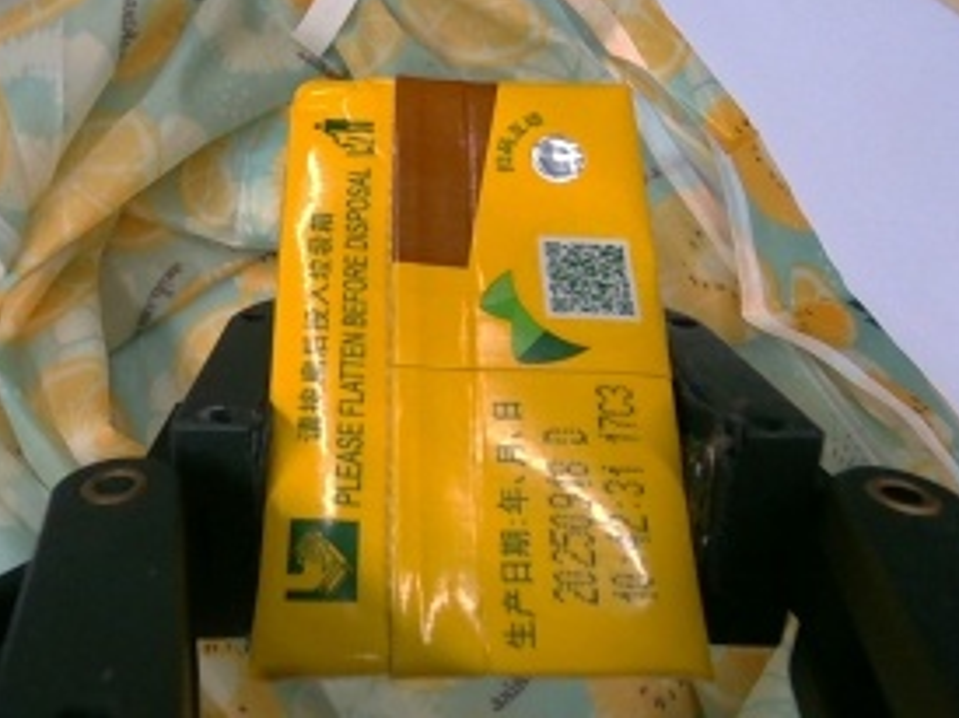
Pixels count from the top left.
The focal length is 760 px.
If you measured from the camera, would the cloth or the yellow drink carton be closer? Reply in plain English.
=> The yellow drink carton sits closer.
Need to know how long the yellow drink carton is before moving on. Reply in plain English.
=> Maybe 6.5cm.
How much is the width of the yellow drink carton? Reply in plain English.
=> Approximately 4.1cm.
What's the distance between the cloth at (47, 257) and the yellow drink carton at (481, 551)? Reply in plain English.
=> Roughly 14.9cm.
